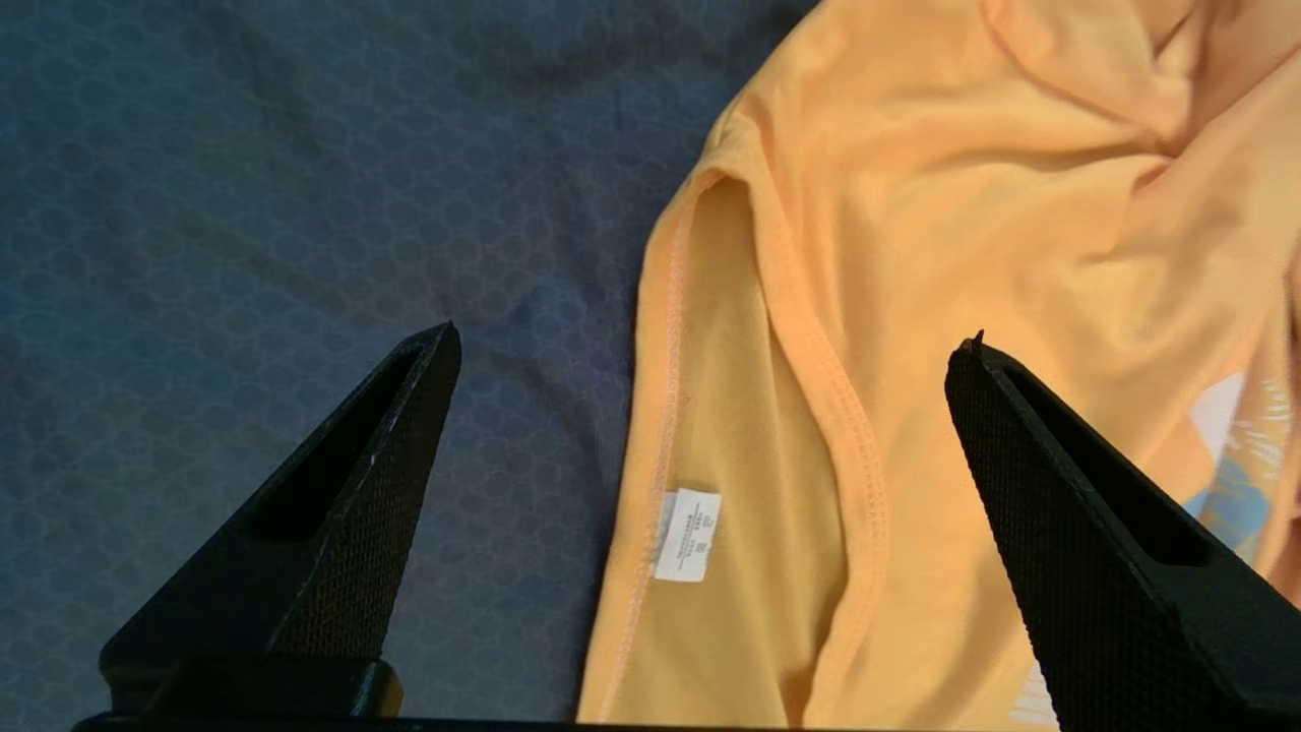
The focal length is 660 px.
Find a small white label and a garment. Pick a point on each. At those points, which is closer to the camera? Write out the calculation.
Small white label: at (693, 506), depth ≈ 16.7 cm
Garment: at (996, 166), depth ≈ 18.9 cm
Depths: 16.7 < 18.9
Closer to the camera: small white label
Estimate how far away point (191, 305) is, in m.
0.154
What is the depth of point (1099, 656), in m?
0.075
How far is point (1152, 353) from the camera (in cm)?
21.0
